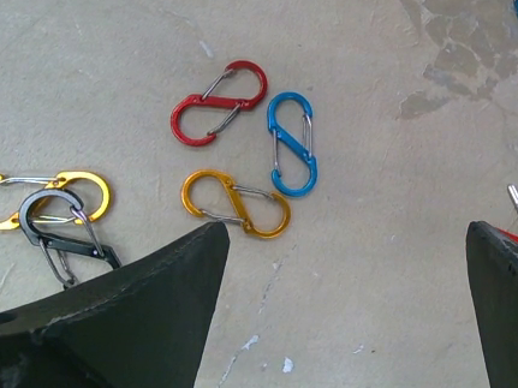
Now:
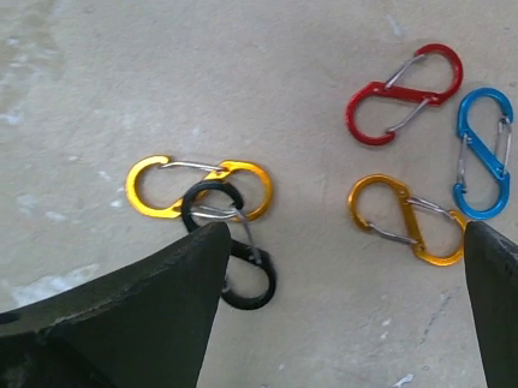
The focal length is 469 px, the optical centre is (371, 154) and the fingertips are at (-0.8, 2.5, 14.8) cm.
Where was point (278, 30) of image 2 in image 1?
[102, 58]
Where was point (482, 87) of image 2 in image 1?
[285, 91]
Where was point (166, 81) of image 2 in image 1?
out of view
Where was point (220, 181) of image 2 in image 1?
[58, 190]
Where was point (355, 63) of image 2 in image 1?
[175, 81]
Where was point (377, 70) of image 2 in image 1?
[195, 85]
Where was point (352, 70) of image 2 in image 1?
[173, 87]
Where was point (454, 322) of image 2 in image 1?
[288, 285]
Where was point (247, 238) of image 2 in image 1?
[90, 237]
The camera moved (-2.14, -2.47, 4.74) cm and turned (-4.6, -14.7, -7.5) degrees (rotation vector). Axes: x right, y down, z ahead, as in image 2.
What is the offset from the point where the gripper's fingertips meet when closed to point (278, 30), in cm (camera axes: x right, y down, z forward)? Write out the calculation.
Same point in image 1: (102, 58)
Lens distortion: small
With the camera's turn undone = (102, 58) rotated by (4.6, 14.7, 7.5) degrees = (255, 5)
Parallax in y = 5 - 30 = -25 px
Pixels from centre = 5 - 154 = -149 px
Depth = (focal length * move down - pixels from centre * move ahead) / parallax = (469 * (-2.47) - (-149) * 4.74) / (-25) = (-1158.43 - (-706.26)) / (-25) = -452.17 / (-25) = 18.1 cm
Right of the camera = (x - centre x) * depth / focal length = (278 - 371) * 18.1 / 469 = -3.6 cm
Down from the camera = (y - centre y) * depth / focal length = (30 - 154) * 18.1 / 469 = -4.8 cm
From the fingertips = (right, down, depth) - fingertips = (-3.6, -4.8, 18.1) - (-0.8, 2.5, 14.8) = (-2.8, -7.3, 3.3) cm
Between the fingers? no
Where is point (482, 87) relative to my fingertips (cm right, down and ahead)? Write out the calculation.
Same point in image 1: (285, 91)
Lens distortion: small
With the camera's turn undone = (285, 91) rotated by (4.6, 14.7, 7.5) degrees = (417, 50)
Parallax in x = 417 - 482 = -65 px
Pixels from centre = 417 - 371 = 46 px
Depth = (focal length * move right - pixels from centre * move ahead) / parallax = (469 * (-2.14) - 46 * 4.74) / (-65) = (-1003.66 - 218.04) / (-65) = -1221.7 / (-65) = 18.8 cm
Right of the camera = (x - centre x) * depth / focal length = (482 - 371) * 18.8 / 469 = 4.4 cm
Down from the camera = (y - centre y) * depth / focal length = (87 - 154) * 18.8 / 469 = -2.7 cm
From the fingertips = (right, down, depth) - fingertips = (4.4, -2.7, 18.8) - (-0.8, 2.5, 14.8) = (5.2, -5.2, 4.0) cm
Between the fingers? no
